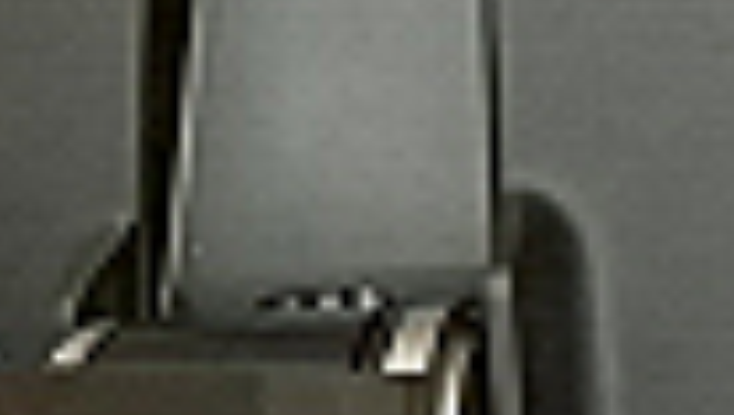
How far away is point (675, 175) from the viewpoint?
15.66 inches

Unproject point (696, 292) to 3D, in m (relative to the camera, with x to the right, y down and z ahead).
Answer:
(0.133, 0.034, 0.389)

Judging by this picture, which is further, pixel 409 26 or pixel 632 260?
pixel 409 26

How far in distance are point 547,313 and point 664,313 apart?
4.7 cm

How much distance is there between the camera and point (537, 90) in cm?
42.0

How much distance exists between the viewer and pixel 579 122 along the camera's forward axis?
1.350 feet

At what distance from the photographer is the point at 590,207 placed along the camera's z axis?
1.324 ft

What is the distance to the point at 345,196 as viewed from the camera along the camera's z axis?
0.476 meters

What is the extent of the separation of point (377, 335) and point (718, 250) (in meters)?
0.147

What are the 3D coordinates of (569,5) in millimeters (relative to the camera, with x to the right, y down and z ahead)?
(89, -89, 423)

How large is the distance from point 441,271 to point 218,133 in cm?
14.8

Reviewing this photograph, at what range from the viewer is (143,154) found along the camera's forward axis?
1.630 feet

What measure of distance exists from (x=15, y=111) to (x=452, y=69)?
241 mm

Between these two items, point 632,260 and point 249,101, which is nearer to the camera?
point 632,260

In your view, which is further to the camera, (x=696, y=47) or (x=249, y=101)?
(x=249, y=101)

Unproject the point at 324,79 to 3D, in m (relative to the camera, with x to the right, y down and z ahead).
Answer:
(-0.022, -0.066, 0.496)

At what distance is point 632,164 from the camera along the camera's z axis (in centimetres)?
40.2

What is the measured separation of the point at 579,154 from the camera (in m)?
0.409

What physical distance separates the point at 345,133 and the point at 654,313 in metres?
0.178

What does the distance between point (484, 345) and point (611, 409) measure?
0.215 feet

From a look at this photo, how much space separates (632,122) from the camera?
40.5 centimetres
